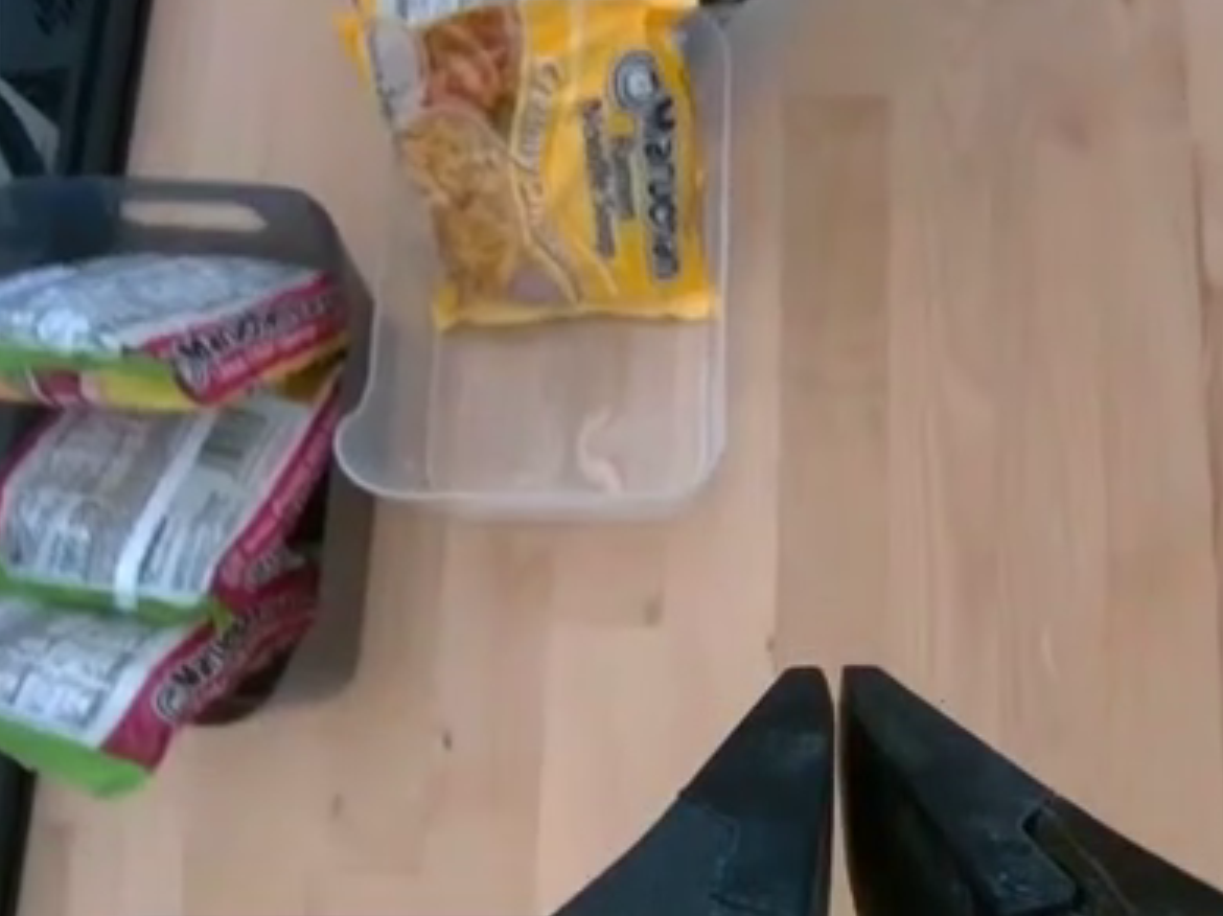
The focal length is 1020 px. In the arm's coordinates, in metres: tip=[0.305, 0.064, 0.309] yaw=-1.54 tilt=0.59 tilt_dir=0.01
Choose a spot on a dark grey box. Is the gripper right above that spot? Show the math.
Dark grey box: at (208, 208)
Where the gripper would land: (766, 781)
Error right in the picture ≈ -0.216 m
Error up in the picture ≈ 0.211 m
Picture right, in the arm's axes = (cos(yaw), sin(yaw)) = (cos(-1.54), sin(-1.54)) = (0.031, -1.000)
Picture up, in the arm's axes = (-sin(yaw), cos(yaw)) = (1.000, 0.031)
Move = error right * picture right + error up * picture up = -0.216 * (0.031, -1.000) + 0.211 * (1.000, 0.031) = (0.204, 0.223) m
Goal = tip + move = (0.305, 0.064) + (0.204, 0.223) = (0.509, 0.287) m
Distance to move = sqrt(0.204^2 + 0.223^2) = 0.302 m
Lined up (within 0.02 m)? 0.302 >= 0.02, so no
